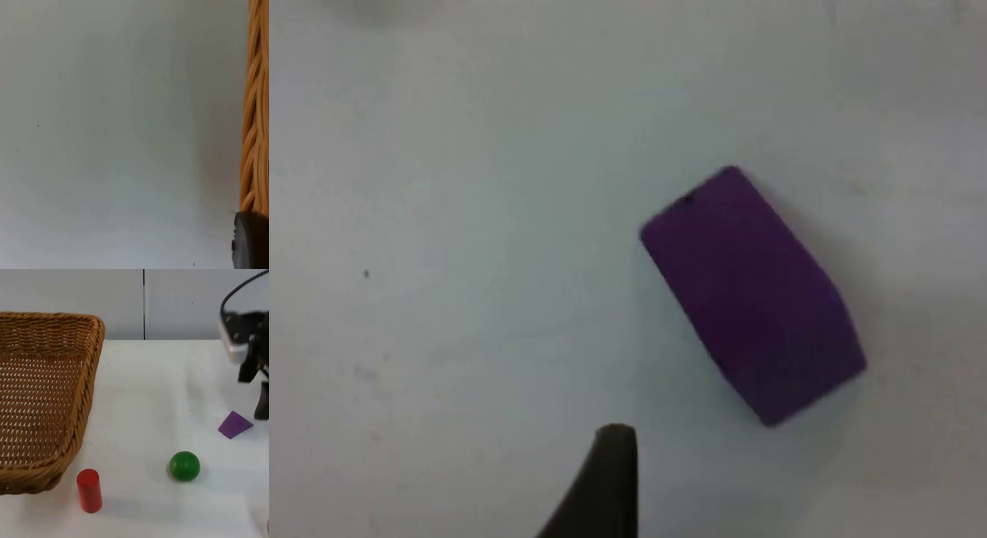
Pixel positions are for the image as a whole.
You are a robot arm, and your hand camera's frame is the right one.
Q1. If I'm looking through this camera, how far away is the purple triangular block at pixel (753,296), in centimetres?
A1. Somewhere near 14.5 cm.

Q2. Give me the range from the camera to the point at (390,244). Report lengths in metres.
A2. I'd estimate 0.163 m.

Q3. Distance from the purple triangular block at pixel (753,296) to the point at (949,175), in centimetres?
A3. Around 6.0 cm.

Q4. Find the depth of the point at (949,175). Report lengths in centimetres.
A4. I'd say 16.3 cm.

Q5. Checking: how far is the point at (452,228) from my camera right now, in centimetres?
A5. It's roughly 16.3 cm from the lens.

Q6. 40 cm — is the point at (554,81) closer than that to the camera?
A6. yes

